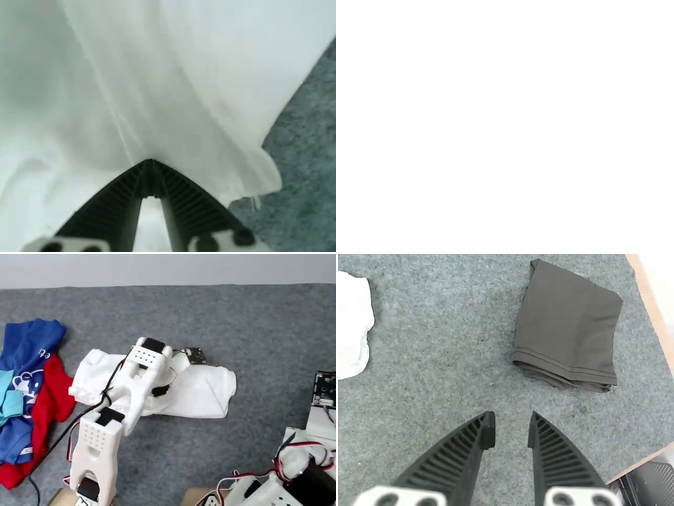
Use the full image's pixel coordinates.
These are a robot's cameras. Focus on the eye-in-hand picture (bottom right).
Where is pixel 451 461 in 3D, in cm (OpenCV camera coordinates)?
(-2.3, 3.2, 9.3)

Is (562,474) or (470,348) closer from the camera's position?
(562,474)

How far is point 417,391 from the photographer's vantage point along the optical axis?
0.275 m

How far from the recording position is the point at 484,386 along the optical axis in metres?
0.302

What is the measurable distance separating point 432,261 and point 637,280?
353 mm

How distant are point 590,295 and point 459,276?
0.641 feet

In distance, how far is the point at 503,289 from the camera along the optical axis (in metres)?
0.334

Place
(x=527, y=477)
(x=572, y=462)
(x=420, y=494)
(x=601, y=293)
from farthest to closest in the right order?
(x=601, y=293), (x=527, y=477), (x=572, y=462), (x=420, y=494)

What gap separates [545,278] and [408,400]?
0.810ft

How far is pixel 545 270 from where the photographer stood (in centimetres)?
34.1

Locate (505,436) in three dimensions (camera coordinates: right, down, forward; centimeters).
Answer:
(-0.7, 7.0, 29.7)

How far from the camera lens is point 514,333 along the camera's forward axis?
0.330 m

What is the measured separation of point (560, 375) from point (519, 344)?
0.068 meters

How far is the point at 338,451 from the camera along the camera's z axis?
0.241 m

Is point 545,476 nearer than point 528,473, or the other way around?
point 545,476

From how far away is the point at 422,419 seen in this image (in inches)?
10.67

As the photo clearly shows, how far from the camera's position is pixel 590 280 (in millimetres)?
390

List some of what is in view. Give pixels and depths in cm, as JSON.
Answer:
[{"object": "white shirt", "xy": [351, 327], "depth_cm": 26.5}]
